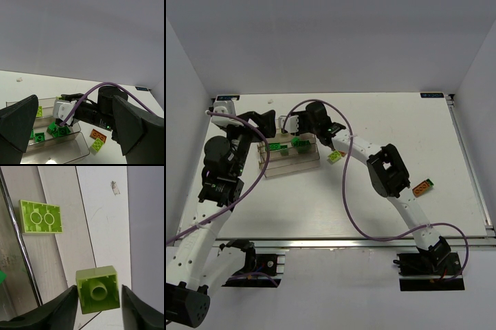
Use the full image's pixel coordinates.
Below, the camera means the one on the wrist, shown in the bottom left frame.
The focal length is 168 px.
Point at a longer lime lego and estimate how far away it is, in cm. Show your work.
Pixel: (41, 216)
Edges: (40, 203), (40, 233)
Size in pixels = 233 − 203 = 30 px
Actual size ≈ 3.1 cm
Depth = focal length × actual size / size in pixels = 168 × 3.1 / 30 = 17.4 cm
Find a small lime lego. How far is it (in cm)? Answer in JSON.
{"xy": [98, 289], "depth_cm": 14.1}
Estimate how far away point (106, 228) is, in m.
0.309
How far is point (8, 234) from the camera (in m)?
0.131
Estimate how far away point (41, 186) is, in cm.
20.2
